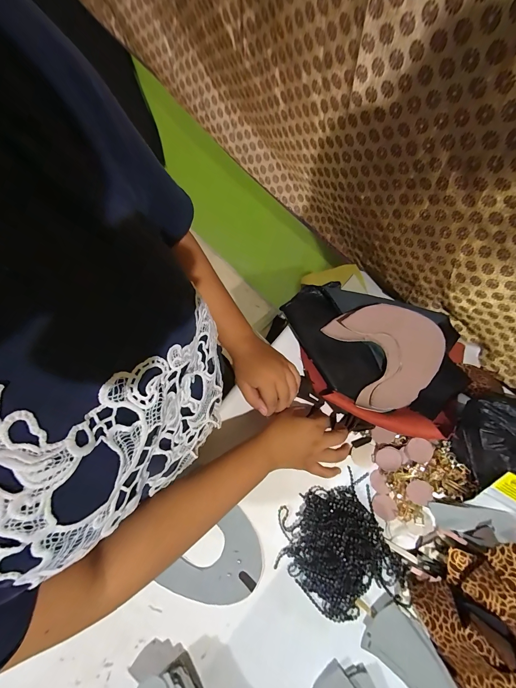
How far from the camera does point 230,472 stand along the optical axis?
0.335 meters

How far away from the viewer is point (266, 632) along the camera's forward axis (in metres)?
0.381

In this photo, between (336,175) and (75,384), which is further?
(336,175)

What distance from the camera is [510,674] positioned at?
30.5 cm

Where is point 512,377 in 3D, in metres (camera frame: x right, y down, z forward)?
(0.436, 0.057, 0.474)

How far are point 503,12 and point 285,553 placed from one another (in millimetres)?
605

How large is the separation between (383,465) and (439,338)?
0.221 metres

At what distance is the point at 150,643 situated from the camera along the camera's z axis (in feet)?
1.244

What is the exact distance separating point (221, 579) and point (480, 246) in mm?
571

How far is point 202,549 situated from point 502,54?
626 millimetres

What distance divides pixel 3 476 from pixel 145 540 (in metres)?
0.192

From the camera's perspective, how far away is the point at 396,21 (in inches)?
10.38

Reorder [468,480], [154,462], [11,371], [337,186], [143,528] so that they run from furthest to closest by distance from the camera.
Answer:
[337,186]
[468,480]
[143,528]
[154,462]
[11,371]

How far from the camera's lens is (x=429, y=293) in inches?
18.77

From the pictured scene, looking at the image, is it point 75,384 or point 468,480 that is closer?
point 75,384

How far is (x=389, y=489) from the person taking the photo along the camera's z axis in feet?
1.349

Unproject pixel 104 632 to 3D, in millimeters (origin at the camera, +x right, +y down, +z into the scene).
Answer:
(-209, 395, 379)

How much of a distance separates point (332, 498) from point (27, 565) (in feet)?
1.225

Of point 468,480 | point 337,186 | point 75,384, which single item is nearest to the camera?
point 75,384

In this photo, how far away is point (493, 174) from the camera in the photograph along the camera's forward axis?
28.9 cm

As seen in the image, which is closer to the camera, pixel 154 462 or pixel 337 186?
pixel 154 462

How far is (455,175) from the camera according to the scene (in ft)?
1.051

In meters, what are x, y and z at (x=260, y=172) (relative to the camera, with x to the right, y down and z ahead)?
(0.006, -0.384, 0.620)
